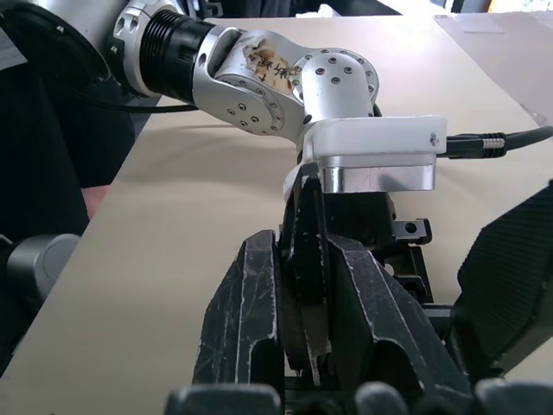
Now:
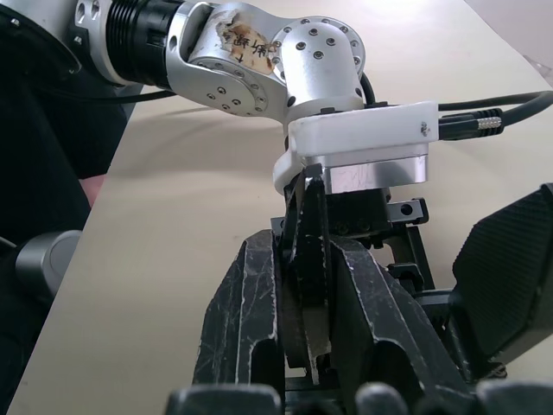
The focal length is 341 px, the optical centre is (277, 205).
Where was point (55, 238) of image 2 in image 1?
[51, 240]
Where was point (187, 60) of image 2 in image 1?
[213, 76]
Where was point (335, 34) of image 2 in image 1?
[352, 64]
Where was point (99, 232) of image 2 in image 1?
[104, 231]
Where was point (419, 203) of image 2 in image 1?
[423, 223]
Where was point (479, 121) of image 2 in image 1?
[484, 141]
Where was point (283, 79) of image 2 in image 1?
[302, 99]
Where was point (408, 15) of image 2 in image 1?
[414, 60]
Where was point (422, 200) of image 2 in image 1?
[426, 220]
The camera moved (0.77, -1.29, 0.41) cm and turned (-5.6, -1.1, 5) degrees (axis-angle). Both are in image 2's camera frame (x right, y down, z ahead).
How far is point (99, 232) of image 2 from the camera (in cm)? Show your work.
Same point in image 1: (104, 231)
Lens distortion: small
Corrected for the turn = (104, 231) rotated by (5.6, 1.1, -5) degrees = (114, 212)
Shift in y = 212 − 232 = -20 px
Pixels from centre = 212 − 205 = 7 px
Depth = (focal length × move down − pixels from centre × move ahead) / shift = (341 × (-1.29) − 7 × 0.41) / (-20) = (-439.89 − 2.87) / (-20) = -442.76 / (-20) = 22.1 cm
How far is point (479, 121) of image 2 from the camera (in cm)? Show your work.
Same point in image 1: (484, 141)
Lens distortion: small
Corrected for the turn = (484, 141) rotated by (5.6, 1.1, -5) degrees = (491, 86)
Shift in y = 86 − 121 = -35 px
Pixels from centre = 86 − 205 = -119 px
Depth = (focal length × move down − pixels from centre × move ahead) / shift = (341 × (-1.29) − (-119) × 0.41) / (-35) = (-439.89 − (-48.79)) / (-35) = -391.1 / (-35) = 11.2 cm
